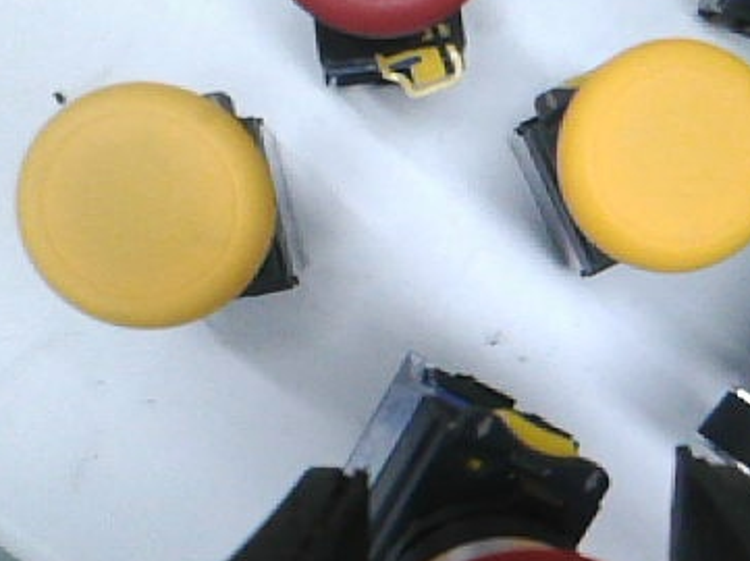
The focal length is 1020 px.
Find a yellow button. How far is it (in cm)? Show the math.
Position in the image: (146, 185)
Opposite edges: (19, 205), (275, 205)
Size in the image = 275 − 19 = 256 px
Actual size ≈ 3.8 cm
Distance from the camera = focal length × actual size ÷ size in the image = 1020 × 3.8 ÷ 256 = 15.1 cm
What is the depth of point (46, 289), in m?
0.228
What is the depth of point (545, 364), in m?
0.242
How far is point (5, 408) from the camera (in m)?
0.229
